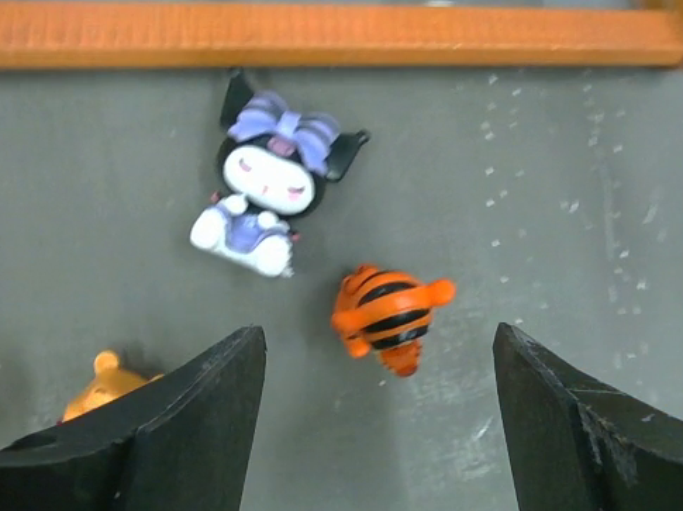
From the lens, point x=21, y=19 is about 6.9 in away.
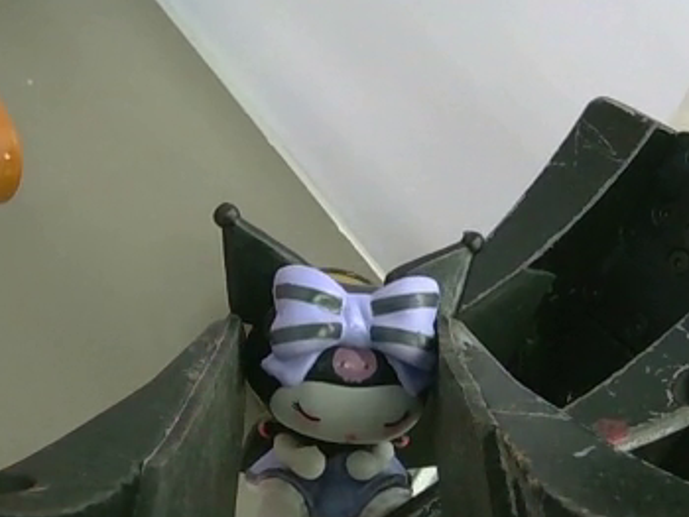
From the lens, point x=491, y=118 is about 24.6 in away.
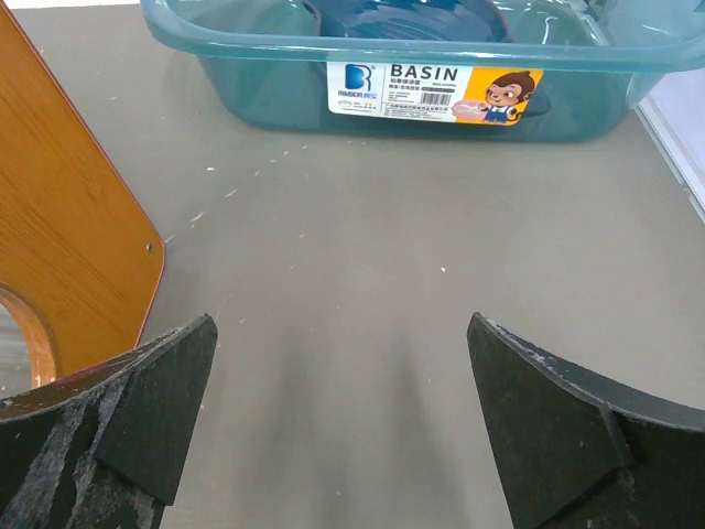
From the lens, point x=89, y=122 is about 12.8 in away.
